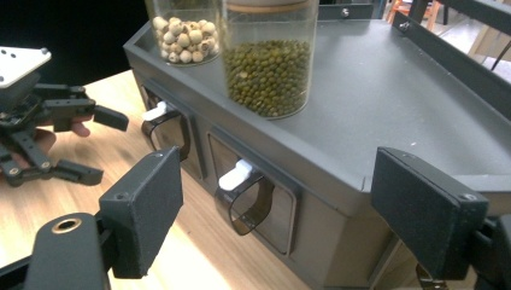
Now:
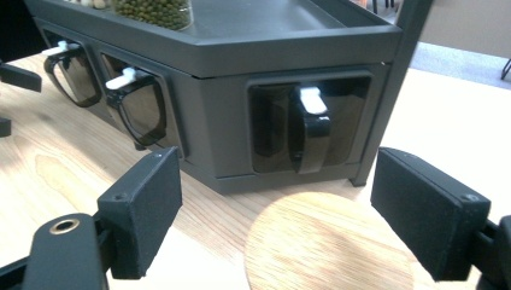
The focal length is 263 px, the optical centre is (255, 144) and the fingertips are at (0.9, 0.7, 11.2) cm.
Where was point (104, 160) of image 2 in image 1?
[188, 223]
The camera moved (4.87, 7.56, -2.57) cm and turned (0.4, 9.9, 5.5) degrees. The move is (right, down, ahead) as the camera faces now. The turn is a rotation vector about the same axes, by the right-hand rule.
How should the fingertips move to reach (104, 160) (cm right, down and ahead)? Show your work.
In image 1: (188, 223)
Lens distortion: small
Without the rotation = (188, 223) rotated by (-0.4, -9.9, -5.5) degrees = (145, 238)
Disparity in y = 238 - 160 = 78 px
Pixels from centre = 238 - 144 = 94 px
Depth = (focal length * move down - pixels from centre * move ahead) / disparity = (263 * 7.56 - 94 * (-2.57)) / 78 = (1988.28 - (-241.58)) / 78 = 2229.86 / 78 = 28.6 cm
Right of the camera ≈ -16.6 cm
Down from the camera ≈ 1.7 cm
Offset = (right, down, depth) - fingertips = (-16.6, 1.7, 28.6) - (0.9, 0.7, 11.2) = (-17.5, 1.0, 17.4) cm
Between the fingers? no
